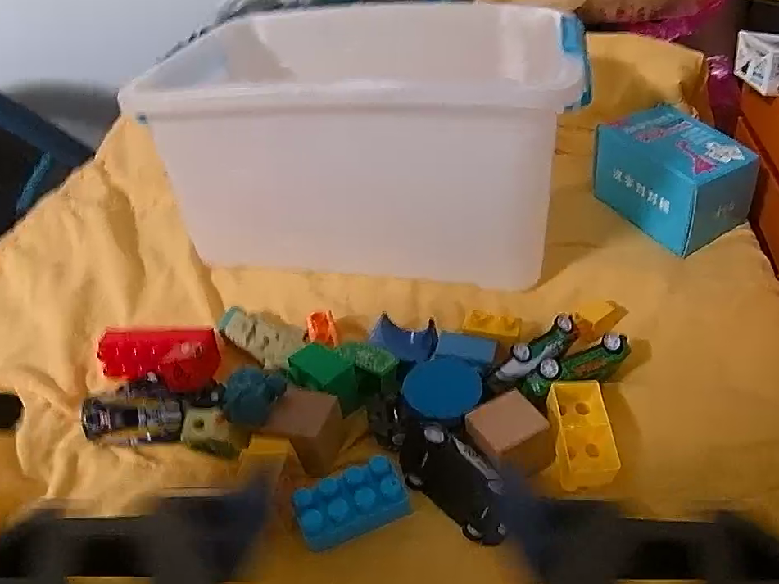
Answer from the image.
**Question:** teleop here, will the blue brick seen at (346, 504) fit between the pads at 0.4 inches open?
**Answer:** no

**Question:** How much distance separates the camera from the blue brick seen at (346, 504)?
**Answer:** approx. 23.7 centimeters

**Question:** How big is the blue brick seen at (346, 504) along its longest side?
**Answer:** approx. 4.6 centimeters

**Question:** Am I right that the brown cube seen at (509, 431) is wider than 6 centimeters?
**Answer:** no

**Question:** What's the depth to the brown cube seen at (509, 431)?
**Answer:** approx. 24.7 centimeters

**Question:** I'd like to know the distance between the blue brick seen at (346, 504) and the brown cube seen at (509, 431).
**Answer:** approx. 7.4 centimeters

